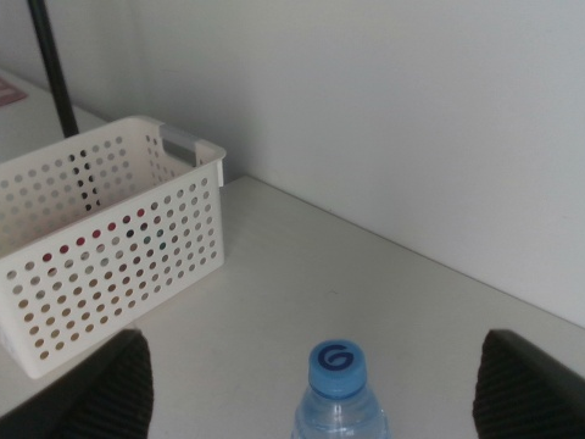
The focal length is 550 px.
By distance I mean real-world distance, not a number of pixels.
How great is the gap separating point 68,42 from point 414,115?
86.5cm

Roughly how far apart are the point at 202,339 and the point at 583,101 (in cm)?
41.6

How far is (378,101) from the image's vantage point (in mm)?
605

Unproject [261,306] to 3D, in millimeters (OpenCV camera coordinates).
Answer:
(-35, 97, 614)

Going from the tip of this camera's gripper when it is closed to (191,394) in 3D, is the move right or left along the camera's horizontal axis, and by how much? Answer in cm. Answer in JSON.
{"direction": "left", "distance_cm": 9.9}

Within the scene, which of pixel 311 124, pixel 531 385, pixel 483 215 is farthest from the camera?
pixel 311 124

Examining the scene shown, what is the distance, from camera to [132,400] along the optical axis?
104mm

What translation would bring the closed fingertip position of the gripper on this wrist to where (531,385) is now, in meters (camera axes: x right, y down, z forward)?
(0.036, -0.003, -0.024)

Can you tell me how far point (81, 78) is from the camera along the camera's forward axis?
3.921ft

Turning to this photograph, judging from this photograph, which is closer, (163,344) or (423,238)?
(163,344)

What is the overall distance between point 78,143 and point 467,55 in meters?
0.43

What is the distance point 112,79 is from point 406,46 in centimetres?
70.8

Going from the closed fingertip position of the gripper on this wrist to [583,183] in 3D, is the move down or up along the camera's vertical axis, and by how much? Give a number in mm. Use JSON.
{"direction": "up", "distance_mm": 62}

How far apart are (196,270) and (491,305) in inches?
12.70

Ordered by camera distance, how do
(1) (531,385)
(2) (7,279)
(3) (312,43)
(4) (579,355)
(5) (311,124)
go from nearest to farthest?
(1) (531,385) → (2) (7,279) → (4) (579,355) → (3) (312,43) → (5) (311,124)

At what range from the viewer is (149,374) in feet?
0.38

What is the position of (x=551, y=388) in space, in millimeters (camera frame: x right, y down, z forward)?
(42, 27, 90)

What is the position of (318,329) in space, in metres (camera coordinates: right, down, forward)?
(0.027, 0.115, 0.576)

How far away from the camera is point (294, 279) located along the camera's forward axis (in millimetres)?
650

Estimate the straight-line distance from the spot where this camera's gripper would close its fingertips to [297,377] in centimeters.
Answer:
42.3

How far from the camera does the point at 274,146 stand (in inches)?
30.92

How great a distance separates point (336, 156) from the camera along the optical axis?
27.45 inches

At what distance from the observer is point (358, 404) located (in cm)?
29.9

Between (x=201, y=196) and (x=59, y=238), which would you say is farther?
(x=201, y=196)

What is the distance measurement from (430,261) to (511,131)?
0.685 feet

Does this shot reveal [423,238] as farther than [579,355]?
Yes

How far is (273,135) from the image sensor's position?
30.53 inches
